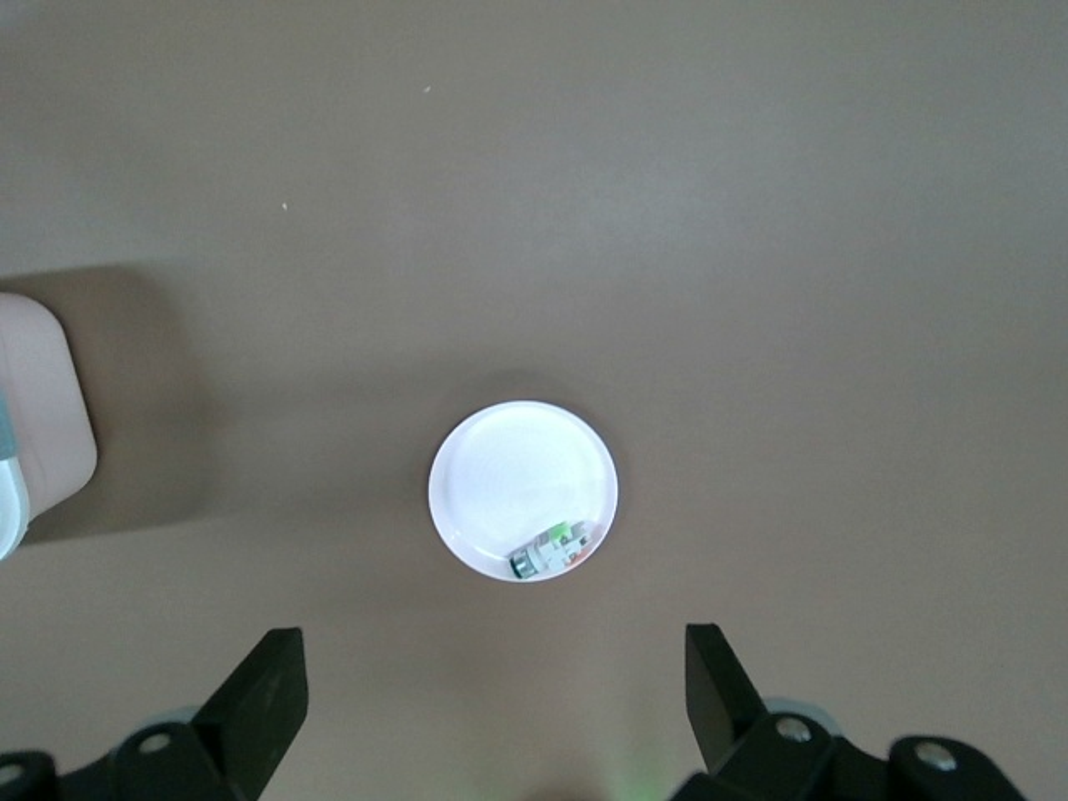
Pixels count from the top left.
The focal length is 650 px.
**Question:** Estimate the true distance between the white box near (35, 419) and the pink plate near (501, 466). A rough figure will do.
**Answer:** A string stretched from the white box near (35, 419) to the pink plate near (501, 466) would measure 40 cm.

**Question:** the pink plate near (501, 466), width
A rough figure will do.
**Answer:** Width-wise, the pink plate near (501, 466) comes in at 19 cm.

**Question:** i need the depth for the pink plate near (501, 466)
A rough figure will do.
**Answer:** The camera sees the pink plate near (501, 466) at a depth of 64 cm.

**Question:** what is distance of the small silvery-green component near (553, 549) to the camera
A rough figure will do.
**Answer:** Measured from the camera, the small silvery-green component near (553, 549) is 63 cm away.

